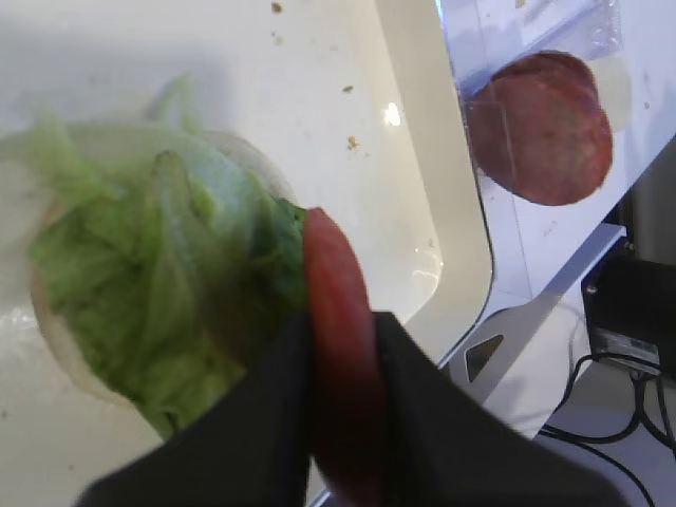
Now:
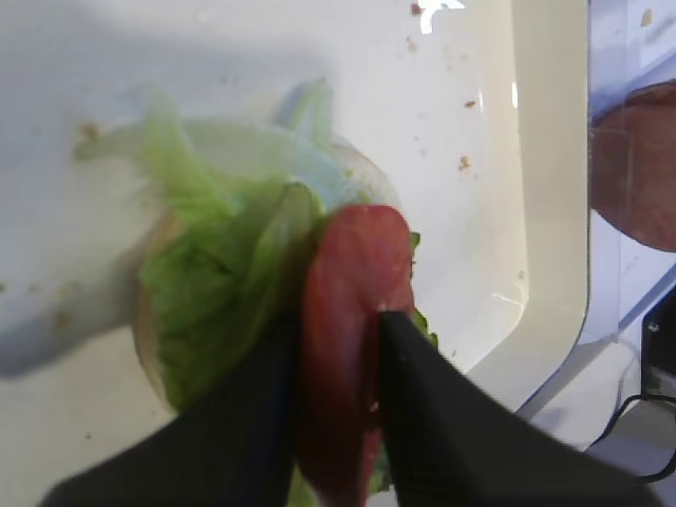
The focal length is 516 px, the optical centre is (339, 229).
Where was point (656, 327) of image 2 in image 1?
[594, 290]
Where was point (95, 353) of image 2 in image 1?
[0, 334]
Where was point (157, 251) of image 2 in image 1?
[41, 235]
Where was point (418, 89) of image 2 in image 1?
[293, 78]
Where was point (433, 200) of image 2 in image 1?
[326, 178]
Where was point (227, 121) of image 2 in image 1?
[100, 117]
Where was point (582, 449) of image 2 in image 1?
[546, 416]
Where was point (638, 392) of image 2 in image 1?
[588, 352]
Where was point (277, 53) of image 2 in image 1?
[143, 53]
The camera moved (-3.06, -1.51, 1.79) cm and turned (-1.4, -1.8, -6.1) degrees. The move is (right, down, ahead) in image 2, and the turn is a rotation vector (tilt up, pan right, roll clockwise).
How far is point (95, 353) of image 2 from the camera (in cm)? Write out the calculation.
Match in image 1: (0, 334)
Lens distortion: small
Without the rotation = (0, 334) rotated by (1.4, 1.8, 6.1) degrees = (16, 284)
Shift in x = 16 − 95 = -79 px
Pixels from centre = 16 − 339 = -323 px
Depth = (focal length × move right − pixels from centre × move ahead) / shift = (516 × (-3.06) − (-323) × 1.79) / (-79) = (-1578.96 − (-578.17)) / (-79) = -1000.79 / (-79) = 12.7 cm
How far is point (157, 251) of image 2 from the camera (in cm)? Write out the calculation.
Match in image 1: (41, 235)
Lens distortion: small
Without the rotation = (41, 235) rotated by (1.4, 1.8, 6.1) degrees = (64, 192)
Shift in x = 64 − 157 = -93 px
Pixels from centre = 64 − 339 = -275 px
Depth = (focal length × move right − pixels from centre × move ahead) / shift = (516 × (-3.06) − (-275) × 1.79) / (-93) = (-1578.96 − (-492.25)) / (-93) = -1086.71 / (-93) = 11.7 cm
